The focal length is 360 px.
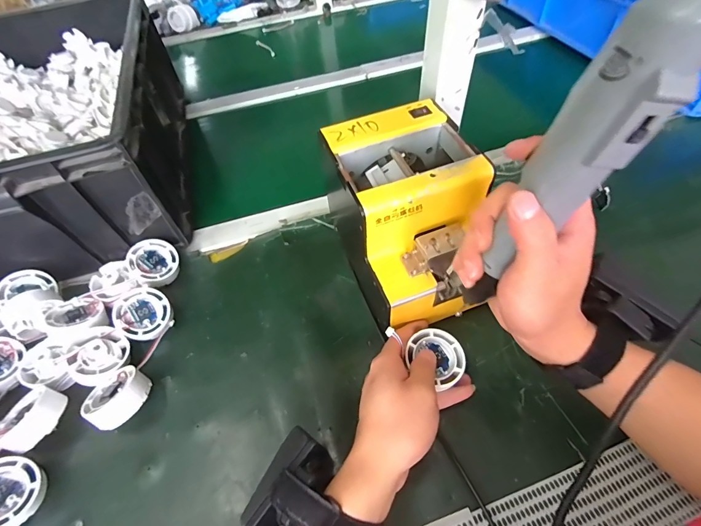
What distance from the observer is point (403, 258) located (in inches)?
13.22

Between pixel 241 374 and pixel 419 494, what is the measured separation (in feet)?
0.66

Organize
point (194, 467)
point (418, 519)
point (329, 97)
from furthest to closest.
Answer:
point (329, 97) > point (194, 467) > point (418, 519)

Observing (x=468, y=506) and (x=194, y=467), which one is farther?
(x=194, y=467)

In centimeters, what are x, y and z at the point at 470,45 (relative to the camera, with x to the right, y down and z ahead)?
(12.1, -22.0, 36.1)

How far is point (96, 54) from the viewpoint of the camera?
60.5 cm

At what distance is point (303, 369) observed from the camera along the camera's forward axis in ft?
1.20

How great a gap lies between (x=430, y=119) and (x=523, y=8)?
680 mm

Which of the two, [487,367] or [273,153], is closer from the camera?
[487,367]

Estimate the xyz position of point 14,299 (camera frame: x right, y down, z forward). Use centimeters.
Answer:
(-36.5, 4.0, 38.7)

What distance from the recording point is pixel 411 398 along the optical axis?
0.27 metres

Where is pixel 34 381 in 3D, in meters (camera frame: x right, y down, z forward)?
(-0.321, 0.121, 0.362)

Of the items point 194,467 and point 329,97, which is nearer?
point 194,467

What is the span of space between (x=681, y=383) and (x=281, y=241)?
0.40 meters

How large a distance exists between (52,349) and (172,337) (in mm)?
115

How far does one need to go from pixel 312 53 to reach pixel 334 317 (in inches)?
36.63

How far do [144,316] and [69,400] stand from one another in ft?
0.34

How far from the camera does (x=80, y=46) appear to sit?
60.6 cm

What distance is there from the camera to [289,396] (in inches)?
13.84

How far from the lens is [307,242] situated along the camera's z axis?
465 mm

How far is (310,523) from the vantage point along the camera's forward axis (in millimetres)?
226

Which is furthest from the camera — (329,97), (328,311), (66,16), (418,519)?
(329,97)

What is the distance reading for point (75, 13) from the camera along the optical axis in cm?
59.5
